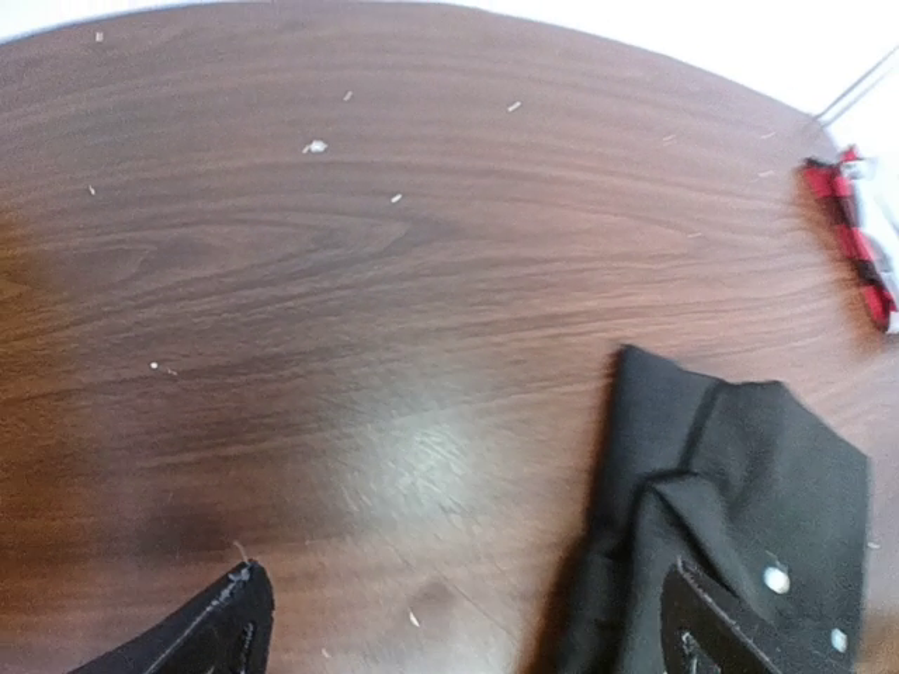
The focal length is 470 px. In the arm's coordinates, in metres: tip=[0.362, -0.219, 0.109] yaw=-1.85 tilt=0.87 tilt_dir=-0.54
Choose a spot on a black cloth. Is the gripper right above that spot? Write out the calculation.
Black cloth: pixel (722, 476)
Going straight down, the gripper lands at: (396, 570)
Gap right in the image ≈ 0.155 m
Gap up in the image ≈ 0.037 m
Image right, in the arm's axes = (cos(yaw), sin(yaw)) = (cos(-1.85), sin(-1.85)) = (-0.276, -0.961)
Image up, in the arm's axes = (-sin(yaw), cos(yaw)) = (0.961, -0.276)
Move = gap right × image right + gap up × image up = 0.155 × (-0.276, -0.961) + 0.037 × (0.961, -0.276) = (-0.007, -0.159) m
Target = tip + move = (0.362, -0.219) + (-0.007, -0.159) = (0.355, -0.378) m
Distance to move = √((-0.007)² + (-0.159)²) = 0.159 m
Lined up (within 0.02 m)? 0.159 ≥ 0.02, so no
